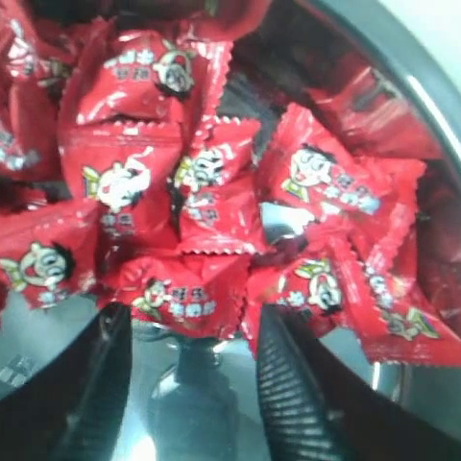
### Longest side of the red candy @ (182, 293) — how long? Answer in a sentence.
The actual length of the red candy @ (182, 293) is close to 3.4 cm.

### Determine whether the red candy @ (182, 293) is narrower than 4 cm.
Yes.

### what is distance of the red candy @ (182, 293) to the camera
Answer in a sentence.
The range from the camera to the red candy @ (182, 293) is 11.8 cm.

